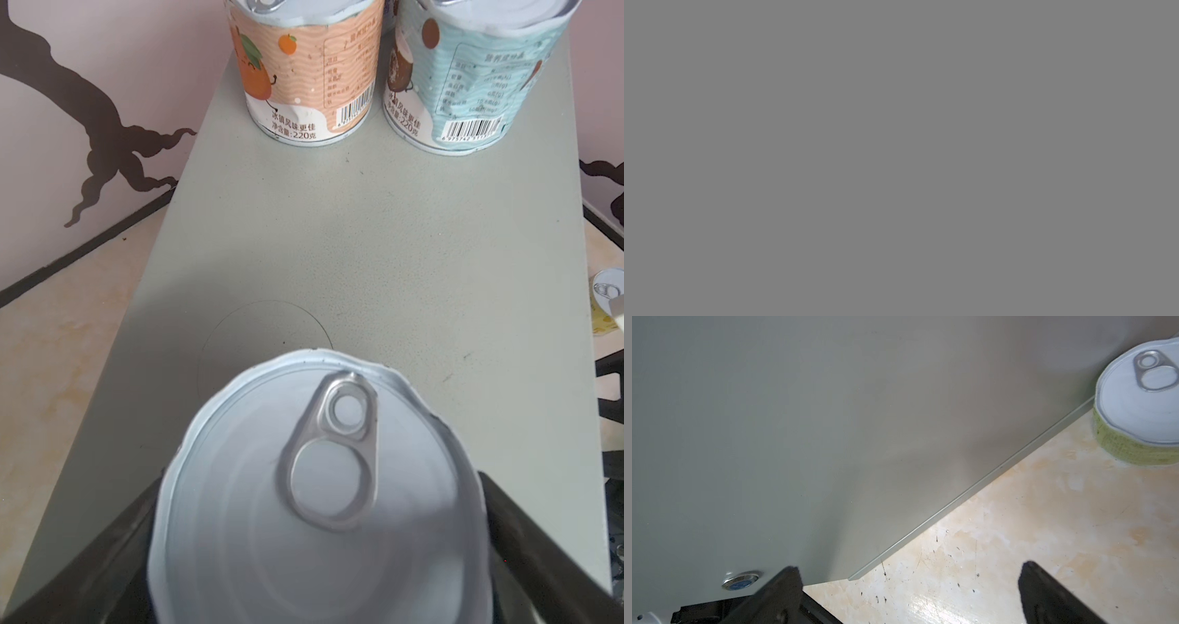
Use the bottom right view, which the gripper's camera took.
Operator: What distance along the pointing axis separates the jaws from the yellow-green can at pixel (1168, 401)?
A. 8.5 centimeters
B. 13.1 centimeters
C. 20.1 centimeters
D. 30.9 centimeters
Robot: A.
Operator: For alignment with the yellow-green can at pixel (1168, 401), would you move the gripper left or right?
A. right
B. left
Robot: A.
